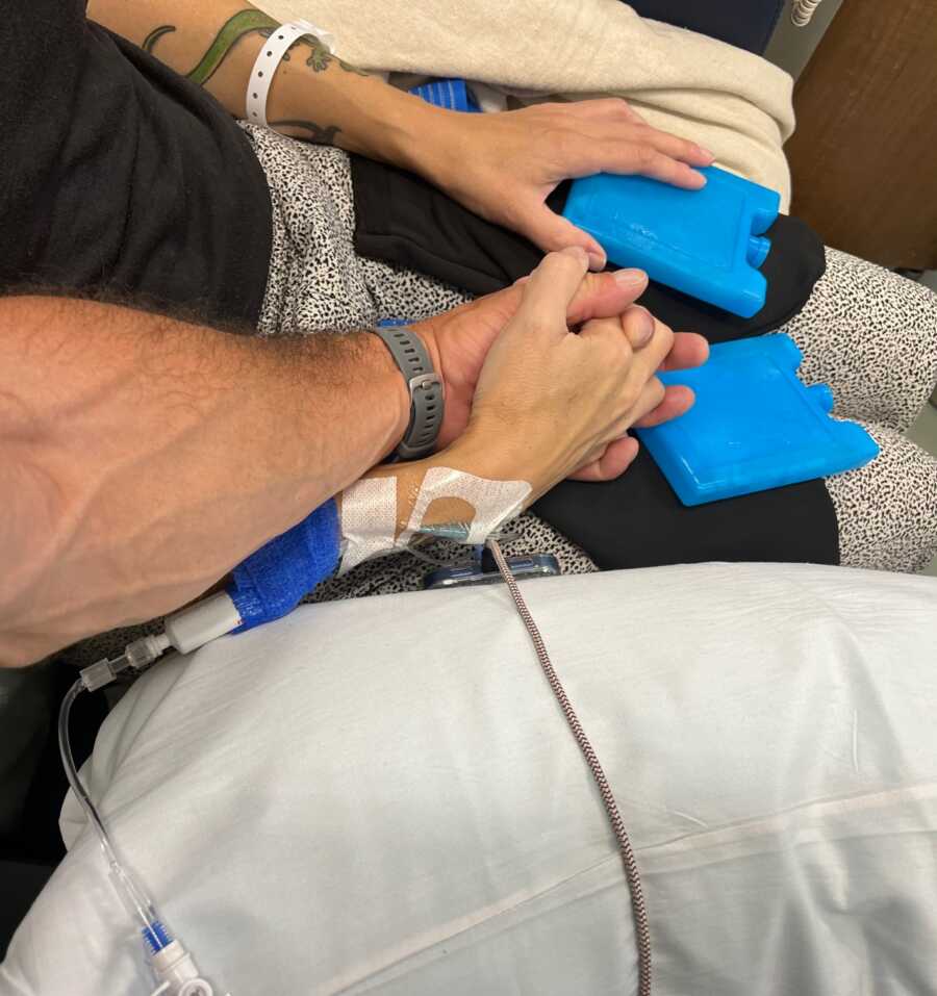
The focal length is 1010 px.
Q: Now find how far the white wristband at (273,61) is from the blue gel ice pack at (752,426). Answer in meters. Answer in JSON.
A: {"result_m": 0.355}
Q: Not the length, the width: how wide is the blue gel ice pack at (752,426), in meters? Answer in JSON.
A: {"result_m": 0.085}
Q: how long is the thing, the white wristband at (273,61)
Answer in meters. Answer in JSON.
A: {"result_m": 0.068}
Q: Estimate how far from the lens the white wristband at (273,61) is. Answer in meters. Answer in JSON.
A: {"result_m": 0.600}
Q: From this vantage point, how far off is the blue gel ice pack at (752,426), in meters? Answer in JSON.
A: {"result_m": 0.569}
